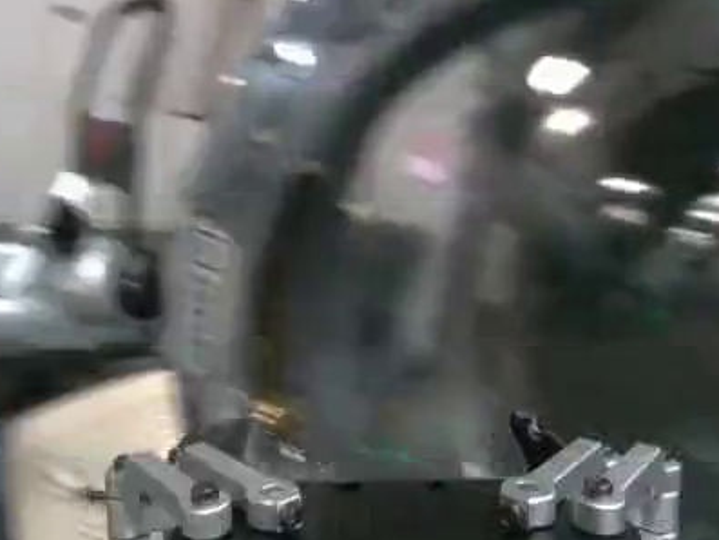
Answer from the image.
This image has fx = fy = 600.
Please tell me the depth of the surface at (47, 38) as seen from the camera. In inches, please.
113.2 inches.
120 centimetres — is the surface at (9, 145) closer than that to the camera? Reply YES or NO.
NO.
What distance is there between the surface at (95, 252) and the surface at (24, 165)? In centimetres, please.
289.0 centimetres.
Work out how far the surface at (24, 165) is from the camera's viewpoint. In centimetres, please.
296.9 centimetres.
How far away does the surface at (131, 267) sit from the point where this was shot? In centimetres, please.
51.0 centimetres.
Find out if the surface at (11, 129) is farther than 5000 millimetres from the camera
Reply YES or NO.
NO.
